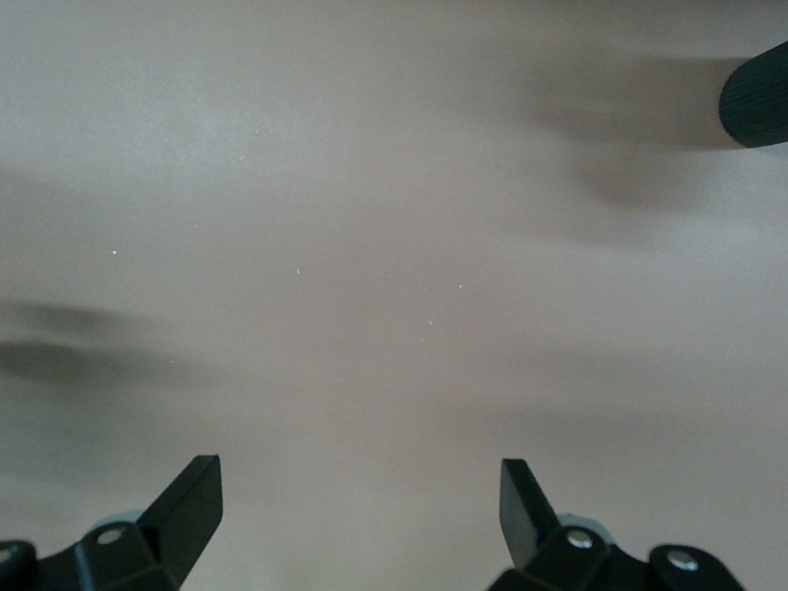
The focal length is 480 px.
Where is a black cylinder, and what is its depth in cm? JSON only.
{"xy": [754, 99], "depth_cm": 45.6}
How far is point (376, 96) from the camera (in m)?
0.53
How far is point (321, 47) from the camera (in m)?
0.52
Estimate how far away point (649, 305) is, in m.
0.56
